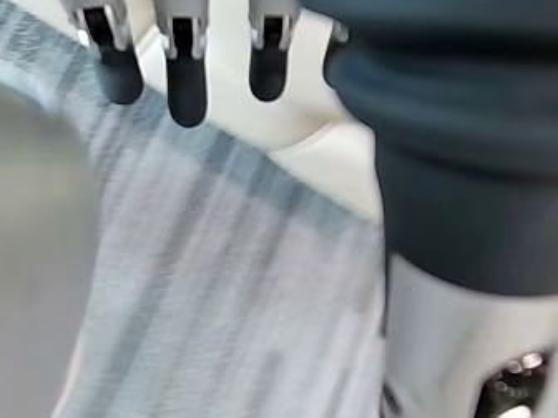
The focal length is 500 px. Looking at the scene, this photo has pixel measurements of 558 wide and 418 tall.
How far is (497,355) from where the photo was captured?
6.7cm

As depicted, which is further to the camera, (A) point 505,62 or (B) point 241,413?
(B) point 241,413

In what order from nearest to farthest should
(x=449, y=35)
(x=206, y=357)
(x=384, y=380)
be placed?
(x=449, y=35)
(x=384, y=380)
(x=206, y=357)

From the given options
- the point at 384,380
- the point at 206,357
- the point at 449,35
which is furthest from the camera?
the point at 206,357

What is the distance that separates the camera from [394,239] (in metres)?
0.069

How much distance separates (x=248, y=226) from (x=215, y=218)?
0.173ft

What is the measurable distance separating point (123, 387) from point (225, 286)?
7.14 inches

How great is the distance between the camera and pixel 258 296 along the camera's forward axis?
2.339 ft

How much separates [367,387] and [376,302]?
0.131 meters

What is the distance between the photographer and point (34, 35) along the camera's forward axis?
581mm

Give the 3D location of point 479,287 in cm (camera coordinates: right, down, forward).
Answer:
(2.4, 0.9, 6.3)

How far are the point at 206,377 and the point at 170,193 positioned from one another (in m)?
0.251

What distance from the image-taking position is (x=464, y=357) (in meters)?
0.068

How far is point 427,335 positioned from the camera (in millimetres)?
69

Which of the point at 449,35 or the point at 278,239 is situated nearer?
the point at 449,35

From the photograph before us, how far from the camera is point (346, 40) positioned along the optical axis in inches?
2.55

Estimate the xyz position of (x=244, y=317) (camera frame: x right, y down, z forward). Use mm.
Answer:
(-49, 151, 700)

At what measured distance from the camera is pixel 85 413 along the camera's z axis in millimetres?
580

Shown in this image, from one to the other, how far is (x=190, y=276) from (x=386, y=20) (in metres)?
0.632

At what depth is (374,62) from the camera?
5.9cm

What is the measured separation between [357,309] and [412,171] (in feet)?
2.502

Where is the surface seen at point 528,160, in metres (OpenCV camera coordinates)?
(0.025, -0.005, 0.053)
